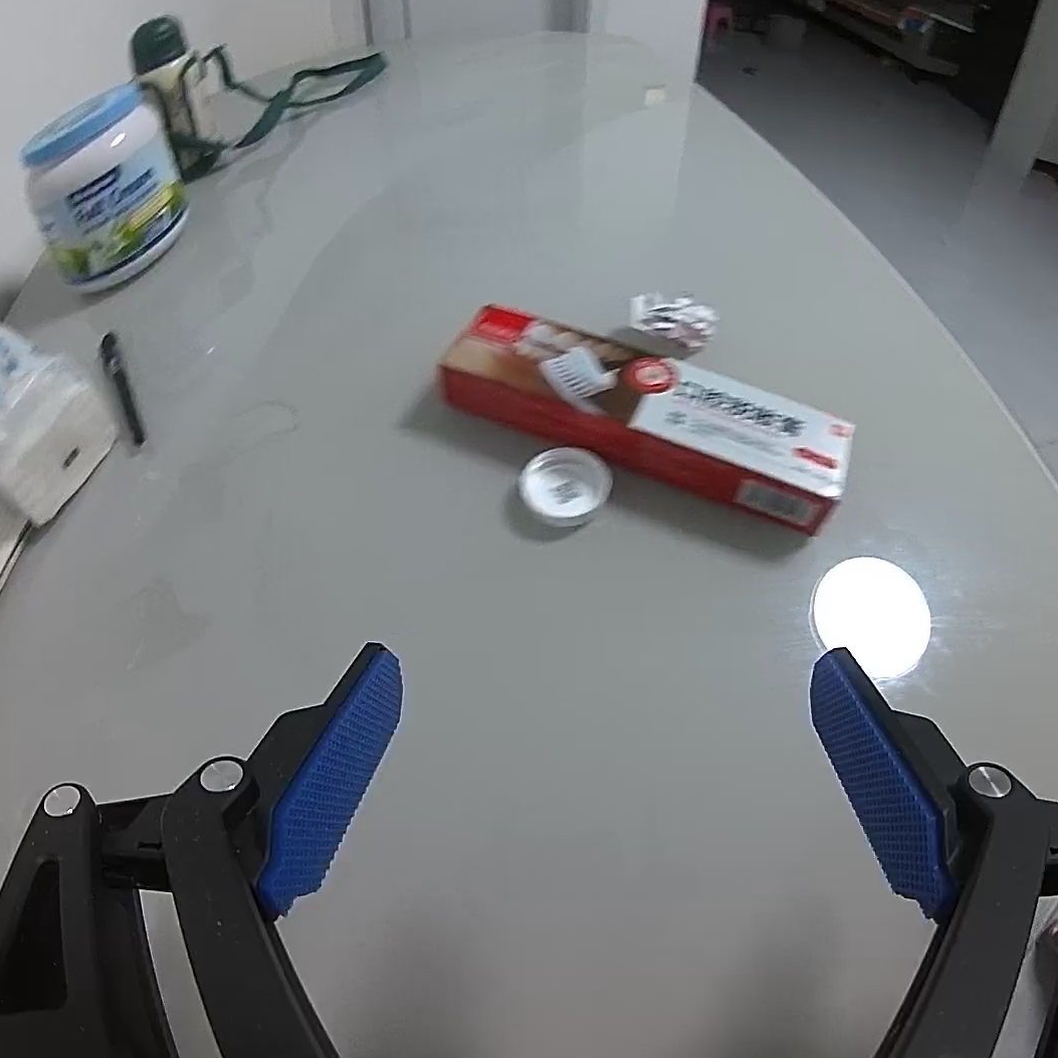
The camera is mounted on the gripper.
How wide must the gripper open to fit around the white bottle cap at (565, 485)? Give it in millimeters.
42
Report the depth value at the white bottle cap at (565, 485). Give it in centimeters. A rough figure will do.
30
